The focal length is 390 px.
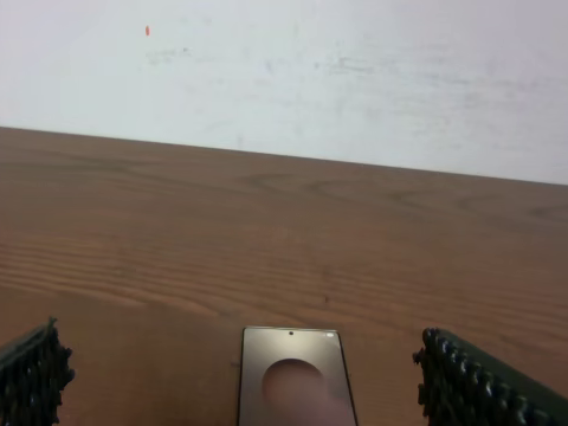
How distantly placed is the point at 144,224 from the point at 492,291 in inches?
14.21

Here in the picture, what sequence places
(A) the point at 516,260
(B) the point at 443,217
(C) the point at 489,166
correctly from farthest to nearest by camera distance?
(C) the point at 489,166 → (B) the point at 443,217 → (A) the point at 516,260

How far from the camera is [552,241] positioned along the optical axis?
0.48 metres

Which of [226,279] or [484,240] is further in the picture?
[484,240]

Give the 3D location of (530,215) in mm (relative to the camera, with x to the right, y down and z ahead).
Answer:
(328, 4, 539)

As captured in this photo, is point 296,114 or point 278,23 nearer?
point 278,23

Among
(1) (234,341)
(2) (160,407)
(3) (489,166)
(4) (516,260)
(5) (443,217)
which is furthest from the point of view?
(3) (489,166)

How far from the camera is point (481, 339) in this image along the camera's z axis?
13.13 inches

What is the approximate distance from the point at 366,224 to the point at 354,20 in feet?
0.89

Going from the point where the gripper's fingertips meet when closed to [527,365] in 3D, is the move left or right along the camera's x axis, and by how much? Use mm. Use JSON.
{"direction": "right", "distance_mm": 200}

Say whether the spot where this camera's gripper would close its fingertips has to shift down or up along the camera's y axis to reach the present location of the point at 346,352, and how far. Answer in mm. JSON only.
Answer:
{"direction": "down", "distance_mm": 74}

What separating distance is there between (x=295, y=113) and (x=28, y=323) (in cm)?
43.5

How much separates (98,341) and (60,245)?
13.3 cm

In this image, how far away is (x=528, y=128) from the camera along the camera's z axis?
23.43 inches

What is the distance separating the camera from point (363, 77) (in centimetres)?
55.3

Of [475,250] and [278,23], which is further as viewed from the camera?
[278,23]

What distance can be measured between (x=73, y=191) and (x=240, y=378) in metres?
0.32

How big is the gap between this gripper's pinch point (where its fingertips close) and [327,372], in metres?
0.21

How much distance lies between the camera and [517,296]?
388 mm

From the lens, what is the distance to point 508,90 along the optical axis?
0.56m

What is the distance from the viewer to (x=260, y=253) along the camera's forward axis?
0.39 m

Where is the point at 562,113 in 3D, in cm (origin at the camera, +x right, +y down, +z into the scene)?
(40.0, -14.4, 58.4)

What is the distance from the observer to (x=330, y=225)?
0.46m

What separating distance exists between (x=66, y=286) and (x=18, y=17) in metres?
0.43

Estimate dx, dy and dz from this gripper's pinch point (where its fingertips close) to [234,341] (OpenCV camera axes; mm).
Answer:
(-30, 66, 201)

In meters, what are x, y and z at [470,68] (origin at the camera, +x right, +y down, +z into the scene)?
(0.255, -0.200, 0.549)

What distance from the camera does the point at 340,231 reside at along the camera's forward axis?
17.54 inches
